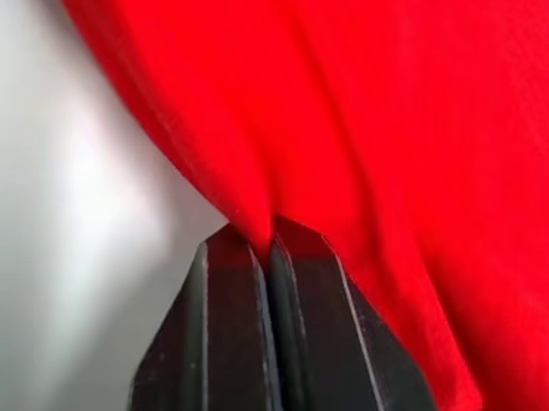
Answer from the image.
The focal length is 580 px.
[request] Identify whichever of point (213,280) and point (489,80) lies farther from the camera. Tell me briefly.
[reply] Of point (213,280) and point (489,80), the one farther from the camera is point (489,80).
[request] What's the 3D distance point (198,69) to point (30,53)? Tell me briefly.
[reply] The real-world distance between point (198,69) and point (30,53) is approximately 27 mm.
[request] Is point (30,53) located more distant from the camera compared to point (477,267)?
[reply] No
